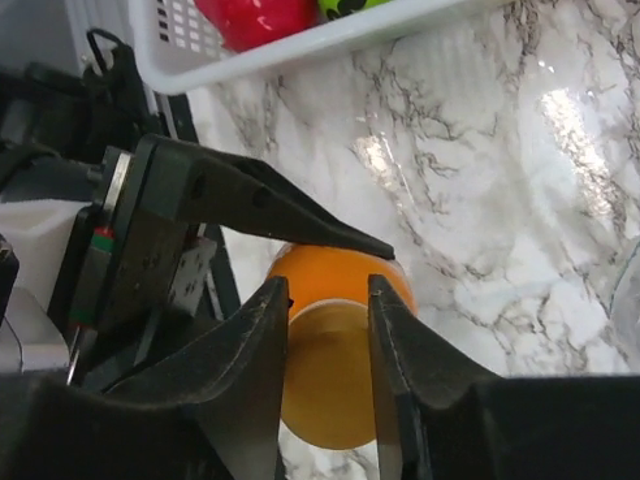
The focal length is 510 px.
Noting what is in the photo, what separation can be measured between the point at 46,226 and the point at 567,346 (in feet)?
1.036

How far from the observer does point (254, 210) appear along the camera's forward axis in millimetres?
181

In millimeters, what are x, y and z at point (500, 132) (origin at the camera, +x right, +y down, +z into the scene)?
(129, -77, 357)

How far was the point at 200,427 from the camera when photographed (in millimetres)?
62

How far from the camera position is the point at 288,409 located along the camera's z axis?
0.147 m

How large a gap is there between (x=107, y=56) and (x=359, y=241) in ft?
1.497

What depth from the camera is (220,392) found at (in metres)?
0.072

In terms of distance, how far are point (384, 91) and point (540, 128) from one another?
0.123m

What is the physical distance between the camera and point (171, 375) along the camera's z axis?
81 millimetres

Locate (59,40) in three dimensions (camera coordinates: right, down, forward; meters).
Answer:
(-0.300, -0.230, 0.591)

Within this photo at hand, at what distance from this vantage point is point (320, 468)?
0.419 meters

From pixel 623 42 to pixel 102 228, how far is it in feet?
1.108

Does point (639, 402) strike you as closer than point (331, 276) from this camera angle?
Yes

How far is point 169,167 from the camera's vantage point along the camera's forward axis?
5.82 inches

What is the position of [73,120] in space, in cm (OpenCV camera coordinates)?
(-20.5, -10.0, 43.1)

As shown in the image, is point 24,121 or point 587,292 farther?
point 24,121

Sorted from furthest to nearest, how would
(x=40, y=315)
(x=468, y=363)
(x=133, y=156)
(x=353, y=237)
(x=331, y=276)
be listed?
1. (x=353, y=237)
2. (x=331, y=276)
3. (x=133, y=156)
4. (x=40, y=315)
5. (x=468, y=363)

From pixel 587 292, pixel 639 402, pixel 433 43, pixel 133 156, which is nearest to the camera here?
pixel 639 402

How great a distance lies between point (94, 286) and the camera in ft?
0.502

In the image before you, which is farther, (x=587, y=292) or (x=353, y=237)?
(x=587, y=292)

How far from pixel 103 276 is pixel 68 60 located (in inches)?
20.86

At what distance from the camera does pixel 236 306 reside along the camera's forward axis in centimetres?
46.5

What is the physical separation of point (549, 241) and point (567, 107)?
93 mm
